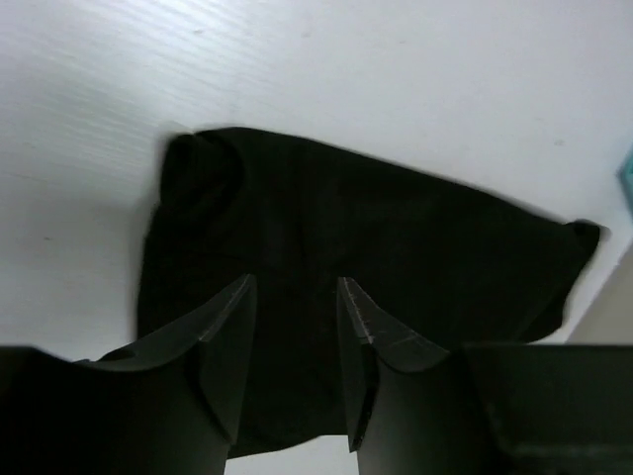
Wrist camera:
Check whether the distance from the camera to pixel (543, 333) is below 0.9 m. yes
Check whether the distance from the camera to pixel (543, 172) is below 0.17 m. no
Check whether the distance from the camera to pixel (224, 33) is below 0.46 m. yes
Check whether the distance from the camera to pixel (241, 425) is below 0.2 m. no
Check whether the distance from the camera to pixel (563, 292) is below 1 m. yes
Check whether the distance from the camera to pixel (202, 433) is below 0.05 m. no
